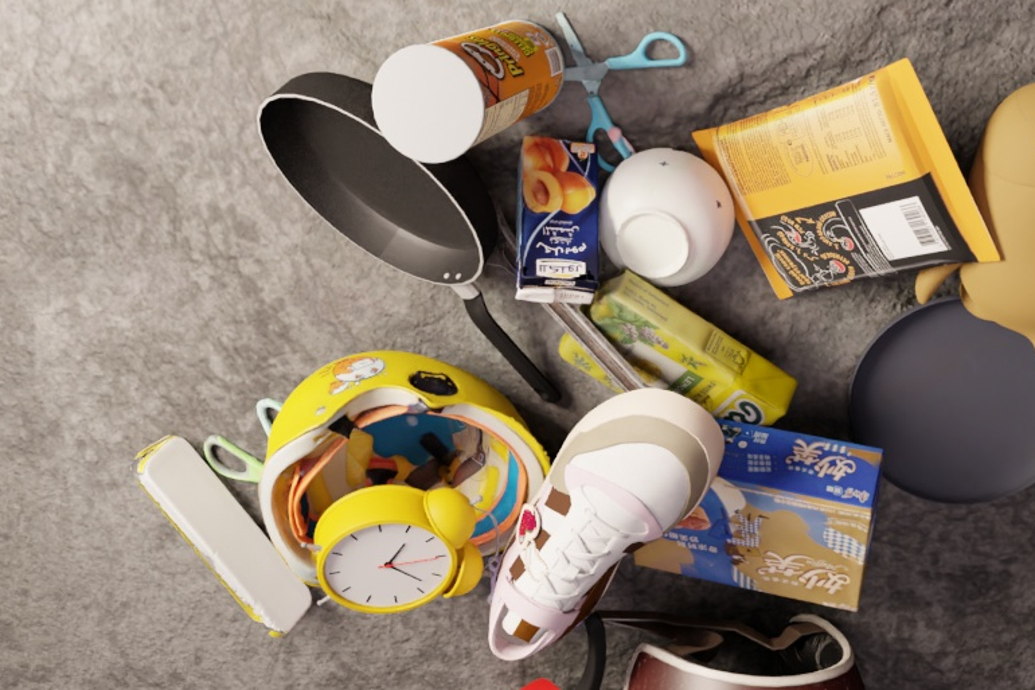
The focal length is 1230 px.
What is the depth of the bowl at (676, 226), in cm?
99.1
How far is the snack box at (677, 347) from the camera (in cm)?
102.9
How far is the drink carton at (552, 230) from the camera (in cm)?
97.1
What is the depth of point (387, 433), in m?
0.99
